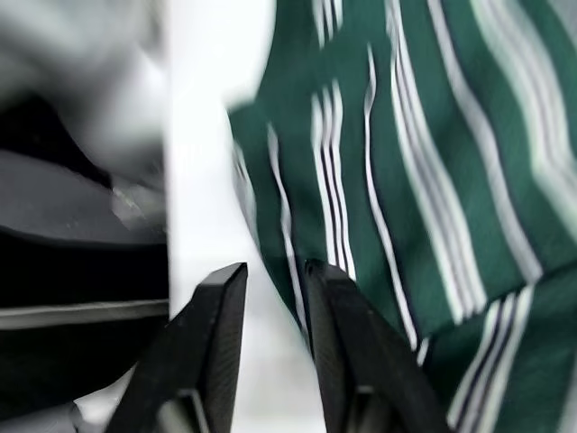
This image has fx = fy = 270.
Query: Between pixel (328,250) and pixel (206,329), which is at greater depth?
[A] pixel (206,329)
[B] pixel (328,250)
Result: B
Query: Between pixel (328,412) and pixel (352,259), which is at greater depth?
[A] pixel (352,259)
[B] pixel (328,412)
Result: A
Query: Between pixel (295,258) and pixel (334,273), which is at greater depth?
[A] pixel (334,273)
[B] pixel (295,258)
Result: B
Query: If you stretched a string from pixel (334,273) straight to pixel (328,250), how long would it be?
[A] 18 cm
[B] 2 cm
[C] 4 cm
[D] 9 cm
Result: C
Query: distance camera pixel (235,382)
[A] 2 cm
[B] 3 cm
[C] 5 cm
[D] 8 cm
Result: D
Query: How far is pixel (206,329) to pixel (352,259)?
[A] 8 cm
[B] 11 cm
[C] 17 cm
Result: A
Query: how far is it pixel (235,382) to pixel (295,258)
[A] 6 cm
[B] 29 cm
[C] 13 cm
[D] 63 cm
Result: A
